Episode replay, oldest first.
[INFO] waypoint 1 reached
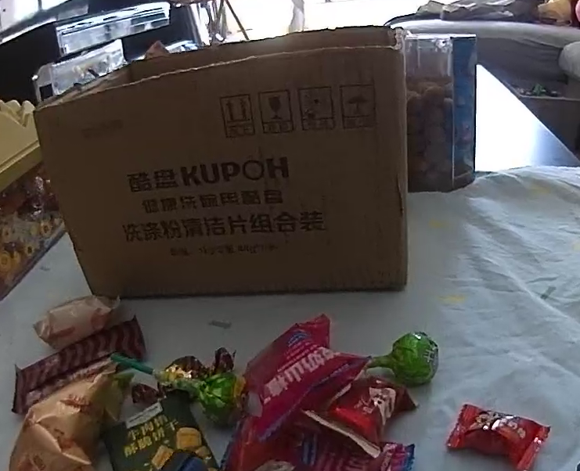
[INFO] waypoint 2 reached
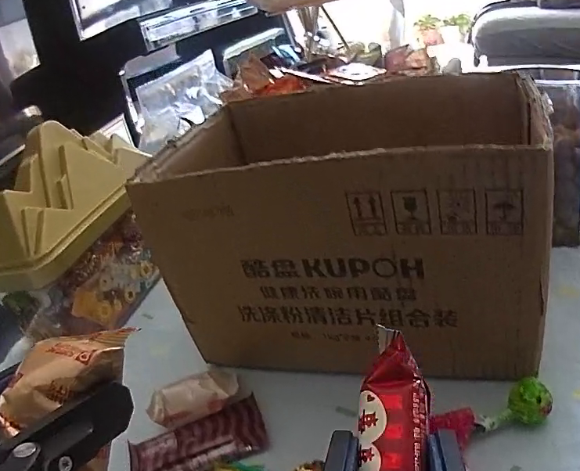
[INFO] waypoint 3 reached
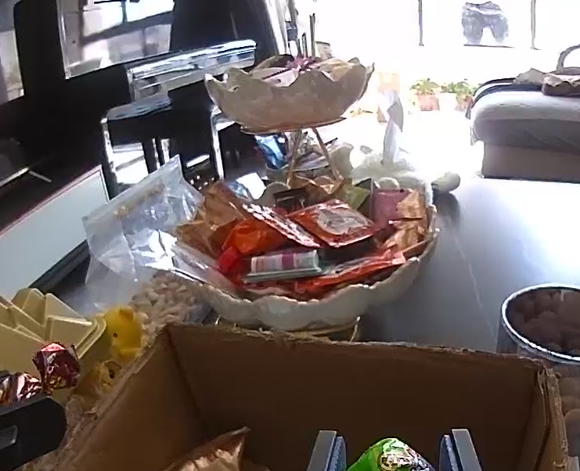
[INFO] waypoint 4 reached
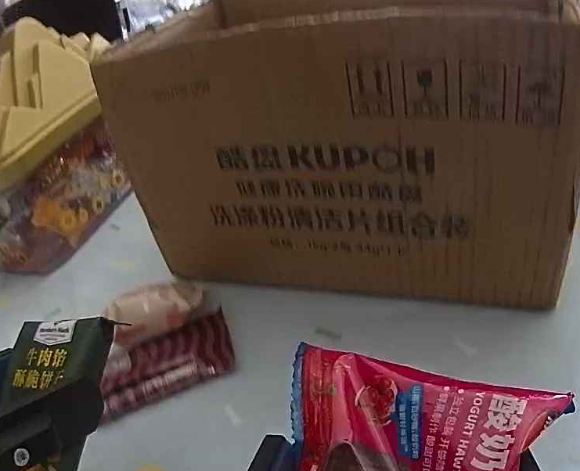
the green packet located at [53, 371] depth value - 0.142 metres.
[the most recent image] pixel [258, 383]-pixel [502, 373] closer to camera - Pixel [502, 373].
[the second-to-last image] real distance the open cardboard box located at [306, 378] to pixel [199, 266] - 0.240 metres.
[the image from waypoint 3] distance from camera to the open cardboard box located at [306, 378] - 0.271 metres.
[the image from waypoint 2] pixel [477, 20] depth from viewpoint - 1.767 metres.
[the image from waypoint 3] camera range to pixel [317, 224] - 0.515 metres.
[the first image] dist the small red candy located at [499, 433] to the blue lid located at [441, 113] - 0.288 metres.
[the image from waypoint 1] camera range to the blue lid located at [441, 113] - 0.386 metres.
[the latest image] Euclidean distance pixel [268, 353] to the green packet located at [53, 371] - 0.123 metres.
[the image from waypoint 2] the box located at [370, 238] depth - 0.232 metres.
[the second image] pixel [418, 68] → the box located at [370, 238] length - 0.431 metres.
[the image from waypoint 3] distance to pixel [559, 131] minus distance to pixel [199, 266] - 1.033 metres.
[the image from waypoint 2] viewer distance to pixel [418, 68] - 0.583 metres.
